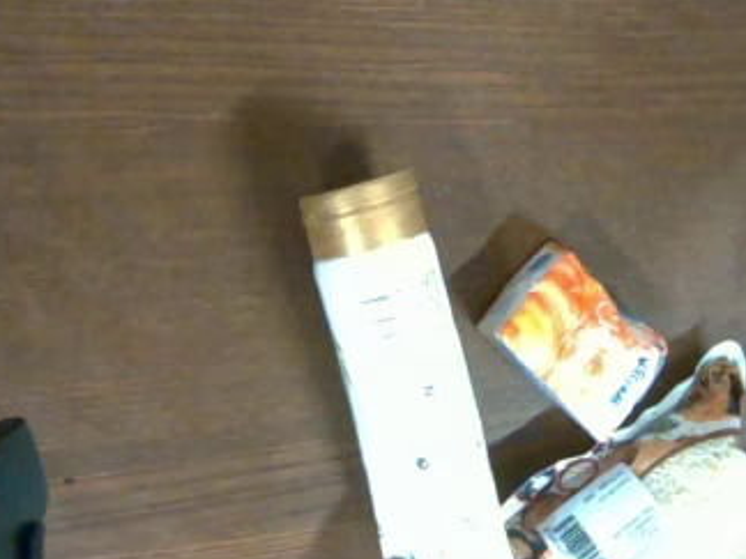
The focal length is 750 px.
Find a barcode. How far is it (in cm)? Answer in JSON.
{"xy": [569, 534], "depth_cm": 32.1}
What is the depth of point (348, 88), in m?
0.327
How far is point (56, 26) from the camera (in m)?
0.299
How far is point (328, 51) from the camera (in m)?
0.325
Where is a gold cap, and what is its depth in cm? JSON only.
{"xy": [364, 215], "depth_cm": 28.2}
